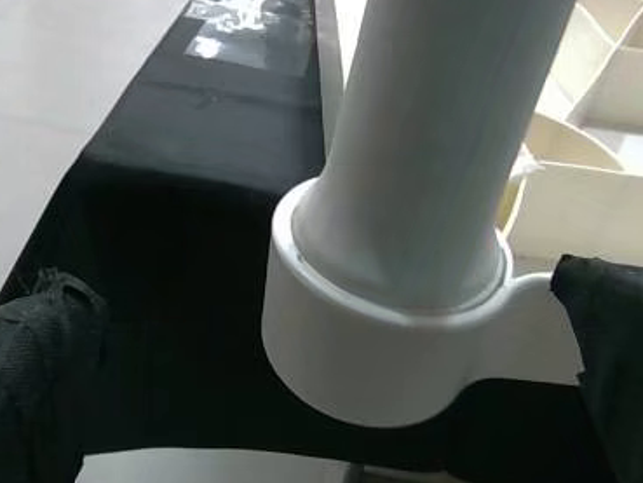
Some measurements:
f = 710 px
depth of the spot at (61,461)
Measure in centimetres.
8.4 cm
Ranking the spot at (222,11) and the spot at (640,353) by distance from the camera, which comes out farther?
the spot at (222,11)
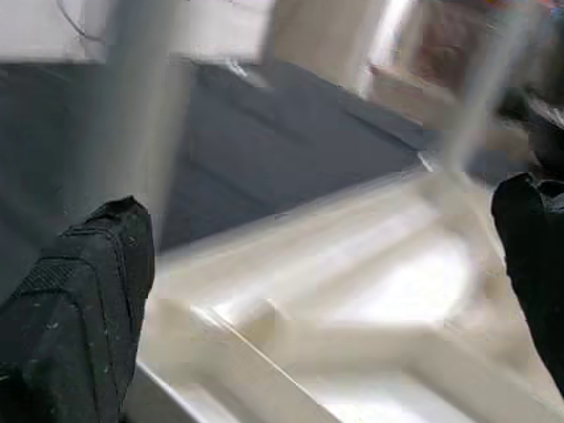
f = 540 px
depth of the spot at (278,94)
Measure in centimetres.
75.5 cm
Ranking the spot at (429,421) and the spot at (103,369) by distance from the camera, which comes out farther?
the spot at (429,421)
